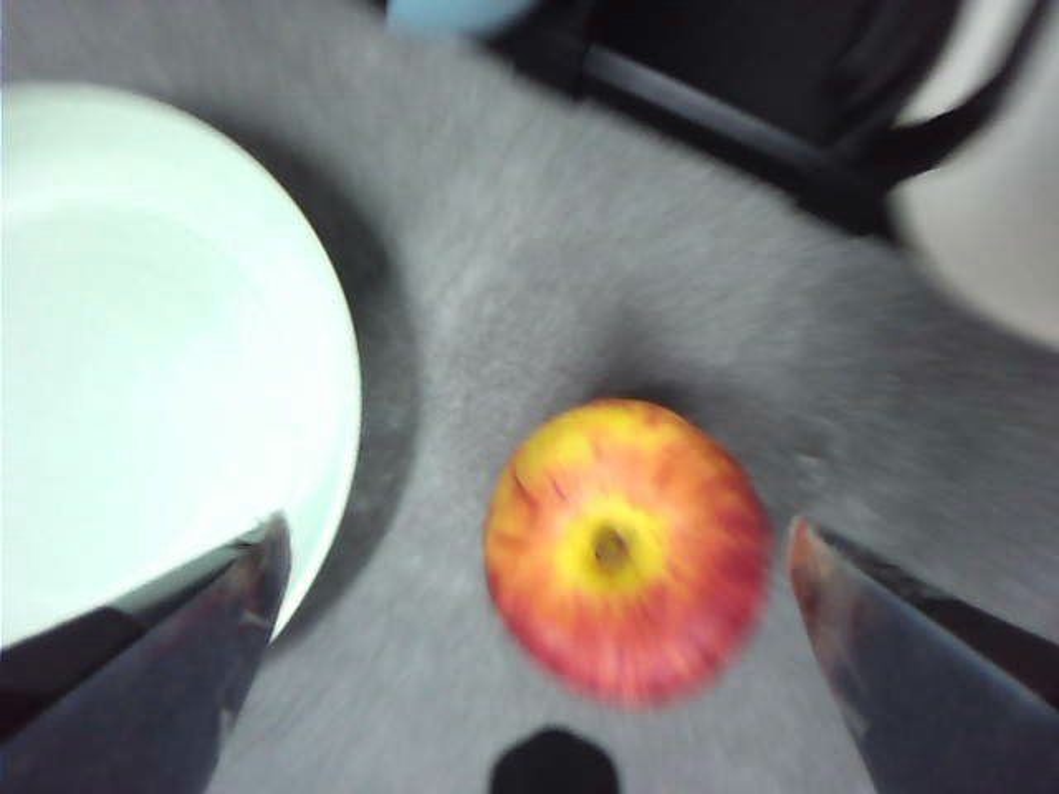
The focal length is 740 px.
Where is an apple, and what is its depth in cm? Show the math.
Location: (626, 528)
Edge pixels: (511, 459), (741, 643)
Size in pixels = √((741 − 511)² + (643 − 459)²) = 295 px
Real size ≈ 6.6 cm
Distance from the camera = focal length × real size / size in pixels = 740 × 6.6 / 295 = 16.6 cm
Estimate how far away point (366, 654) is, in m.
0.227
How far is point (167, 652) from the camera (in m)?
0.094
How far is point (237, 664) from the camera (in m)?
0.112
